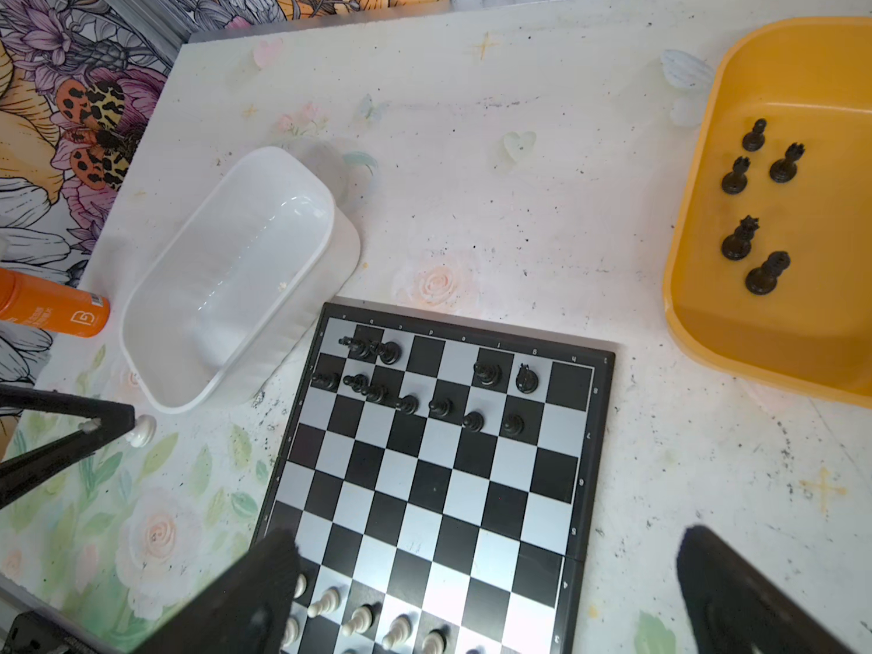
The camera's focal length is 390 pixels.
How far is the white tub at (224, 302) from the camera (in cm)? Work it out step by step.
True size ≈ 17.2 cm
Edges: (173, 239), (295, 341)
Size in pixels = √((295 − 173)² + (341 − 239)²) = 159 px
Depth = focal length × true size ÷ size in pixels = 390 × 17.2 ÷ 159 = 42.2 cm
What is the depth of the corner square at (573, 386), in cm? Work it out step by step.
True size ≈ 3.2 cm
Edges: (549, 382), (590, 390)
Size in pixels = √((590 − 549)² + (390 − 382)²) = 42 px
Depth = focal length × true size ÷ size in pixels = 390 × 3.2 ÷ 42 = 29.7 cm
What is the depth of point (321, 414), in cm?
36.2
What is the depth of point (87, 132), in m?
0.58
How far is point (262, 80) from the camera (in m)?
0.54
